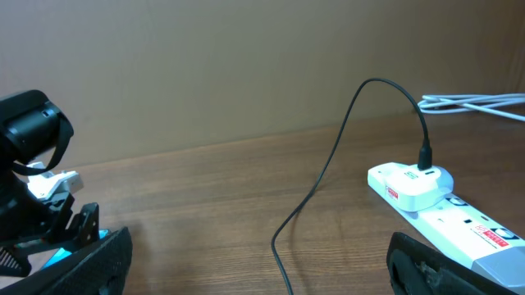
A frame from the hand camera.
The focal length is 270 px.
Robot self-check: advance 0.4 m in gripper direction; still short of the white adapter at (416, 188)? Yes or no? Answer: no
Which way is the white adapter at (416, 188) from the fingertips, left or right, and how far? Roughly is fine. Answer: right by 0.17 m
